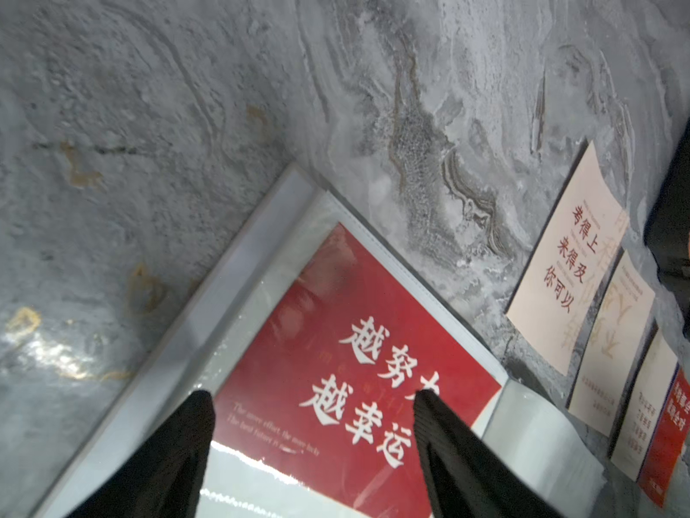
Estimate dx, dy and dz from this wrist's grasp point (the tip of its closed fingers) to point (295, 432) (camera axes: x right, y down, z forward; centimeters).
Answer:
(-1.2, 2.3, 2.8)

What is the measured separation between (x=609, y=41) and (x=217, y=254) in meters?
0.325

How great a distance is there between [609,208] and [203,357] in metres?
0.325

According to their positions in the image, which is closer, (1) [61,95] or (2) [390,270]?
(1) [61,95]

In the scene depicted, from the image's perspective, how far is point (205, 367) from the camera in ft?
0.343

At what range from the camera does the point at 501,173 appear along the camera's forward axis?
190mm

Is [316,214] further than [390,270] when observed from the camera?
No

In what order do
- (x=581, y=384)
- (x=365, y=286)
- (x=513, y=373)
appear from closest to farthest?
(x=365, y=286)
(x=513, y=373)
(x=581, y=384)

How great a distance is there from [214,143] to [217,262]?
4.2 cm

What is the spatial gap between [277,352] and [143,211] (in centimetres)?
7.0

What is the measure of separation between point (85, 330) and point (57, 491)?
0.165 feet

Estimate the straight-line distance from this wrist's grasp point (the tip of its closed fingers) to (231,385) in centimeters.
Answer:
3.6

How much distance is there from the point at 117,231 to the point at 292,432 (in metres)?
0.100

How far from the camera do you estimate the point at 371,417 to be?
145 mm

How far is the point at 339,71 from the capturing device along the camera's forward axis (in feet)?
0.410

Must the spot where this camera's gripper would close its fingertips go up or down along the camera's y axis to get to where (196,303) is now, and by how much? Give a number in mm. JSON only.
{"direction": "up", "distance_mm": 31}

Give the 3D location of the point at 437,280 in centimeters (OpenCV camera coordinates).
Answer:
(5.1, 1.1, 17.1)

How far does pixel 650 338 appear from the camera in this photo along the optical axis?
34.3cm

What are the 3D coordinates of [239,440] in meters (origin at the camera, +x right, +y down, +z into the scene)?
(-0.042, 0.066, 0.113)

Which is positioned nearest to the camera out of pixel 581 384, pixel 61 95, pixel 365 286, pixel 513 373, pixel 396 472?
pixel 61 95

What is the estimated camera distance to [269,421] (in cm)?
11.9

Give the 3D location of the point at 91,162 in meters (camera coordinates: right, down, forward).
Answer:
(-0.082, -0.029, 0.084)

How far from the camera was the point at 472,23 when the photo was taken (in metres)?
0.163

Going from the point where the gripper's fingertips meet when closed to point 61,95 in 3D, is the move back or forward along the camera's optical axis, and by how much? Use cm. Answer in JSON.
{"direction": "back", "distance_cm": 1.9}

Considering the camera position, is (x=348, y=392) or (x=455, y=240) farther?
(x=455, y=240)

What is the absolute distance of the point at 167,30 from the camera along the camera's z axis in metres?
0.090

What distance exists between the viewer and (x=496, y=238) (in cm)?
19.4
